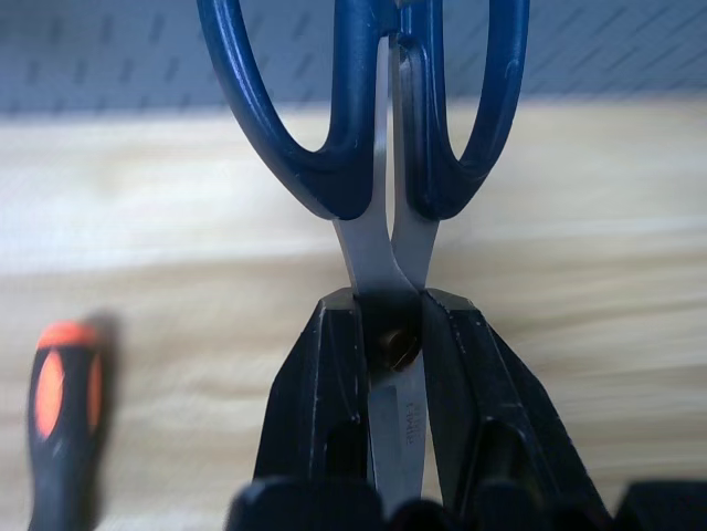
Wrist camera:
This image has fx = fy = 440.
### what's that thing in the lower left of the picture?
it's a black and orange tool handle that looks like a screwdriver's.

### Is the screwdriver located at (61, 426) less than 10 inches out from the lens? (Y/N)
Y

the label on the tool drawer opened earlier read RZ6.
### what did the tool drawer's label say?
RZ6

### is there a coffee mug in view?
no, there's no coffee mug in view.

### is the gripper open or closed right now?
it's closed on a pair of blue-handled scissors.

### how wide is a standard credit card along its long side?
a standard credit card is about 85.6 mm along its long side.

